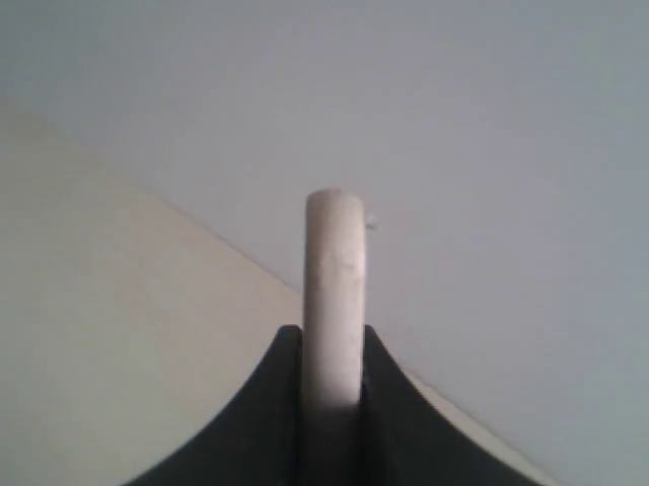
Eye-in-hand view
farther one between pixel x=326, y=297 and pixel x=462, y=301 = Pixel x=462, y=301.
range delta pixel x=387, y=163 minus pixel x=623, y=130 = 85mm.
depth of pixel x=467, y=272 = 447mm.
range to pixel x=139, y=318 = 450mm.
pixel x=168, y=324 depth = 456mm.
real distance pixel x=168, y=324 to pixel x=387, y=163 = 246mm.
